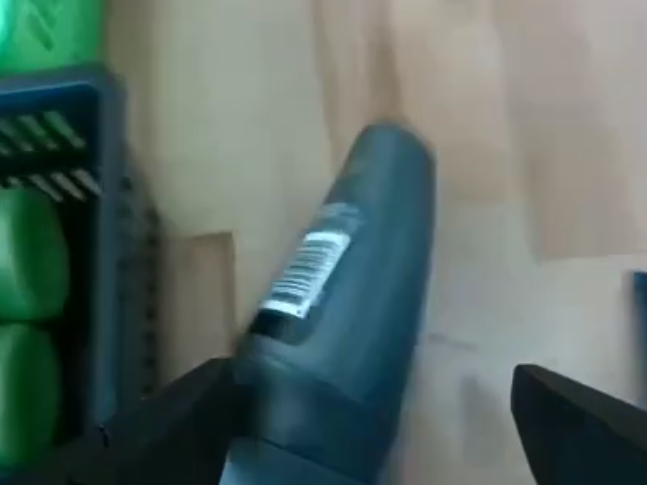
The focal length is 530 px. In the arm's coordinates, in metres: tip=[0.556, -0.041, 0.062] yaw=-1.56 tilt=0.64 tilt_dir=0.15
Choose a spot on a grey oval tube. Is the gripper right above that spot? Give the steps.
Grey oval tube: pixel (339, 321)
Where the gripper would land: (375, 383)
Error right in the image ≈ -0.007 m
Error up in the image ≈ 0.012 m
Image right, in the arm's axes = (cos(yaw), sin(yaw)) = (cos(-1.56), sin(-1.56)) = (0.011, -1.000)
Image up, in the arm's axes = (-sin(yaw), cos(yaw)) = (1.000, 0.011)
Move = error right × image right + error up × image up = -0.007 × (0.011, -1.000) + 0.012 × (1.000, 0.011) = (0.012, 0.007) m
Goal = tip + move = (0.556, -0.041) + (0.012, 0.007) = (0.568, -0.034) m
Length of the move = √(0.012² + 0.007²) = 0.014 m
Lined up (within 0.02 m)? 0.014 < 0.02, so yes
